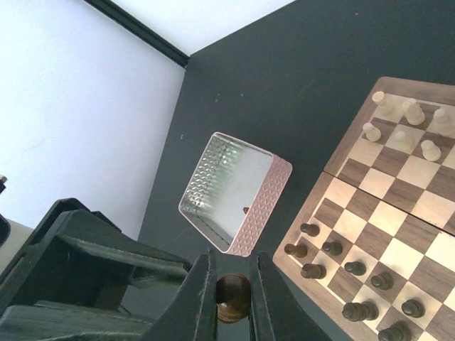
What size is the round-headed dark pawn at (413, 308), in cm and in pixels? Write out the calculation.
Physical size ≈ 2.2 cm
Edges: (402, 304), (424, 312)
Size in pixels = √((424 - 402)² + (312 - 304)²) = 23 px
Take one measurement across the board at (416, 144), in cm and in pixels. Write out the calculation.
Physical size ≈ 14.2 cm
Edges: (389, 202), (446, 85)
Size in pixels = √((446 - 389)² + (202 - 85)²) = 130 px
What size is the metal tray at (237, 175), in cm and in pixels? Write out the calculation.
Physical size ≈ 18.4 cm
Edges: (208, 239), (255, 146)
Size in pixels = √((255 - 208)² + (239 - 146)²) = 104 px
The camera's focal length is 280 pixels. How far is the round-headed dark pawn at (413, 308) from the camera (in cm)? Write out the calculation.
Depth = focal length × physical size / size in pixels = 280 × 2.2 / 23 = 26.8 cm
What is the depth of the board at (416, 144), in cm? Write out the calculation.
Depth = focal length × physical size / size in pixels = 280 × 14.2 / 130 = 30.6 cm
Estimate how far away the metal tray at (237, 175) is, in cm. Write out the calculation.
Depth = focal length × physical size / size in pixels = 280 × 18.4 / 104 = 49.5 cm
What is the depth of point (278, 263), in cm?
38.0
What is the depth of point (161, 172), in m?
0.745
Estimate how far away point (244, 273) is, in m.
0.444
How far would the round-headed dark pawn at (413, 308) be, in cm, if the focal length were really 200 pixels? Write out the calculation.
Depth = focal length × physical size / size in pixels = 200 × 2.2 / 23 = 19.1 cm
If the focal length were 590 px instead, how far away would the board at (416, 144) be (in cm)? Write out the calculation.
Depth = focal length × physical size / size in pixels = 590 × 14.2 / 130 = 64.4 cm
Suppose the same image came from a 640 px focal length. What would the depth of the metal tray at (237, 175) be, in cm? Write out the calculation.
Depth = focal length × physical size / size in pixels = 640 × 18.4 / 104 = 113.2 cm
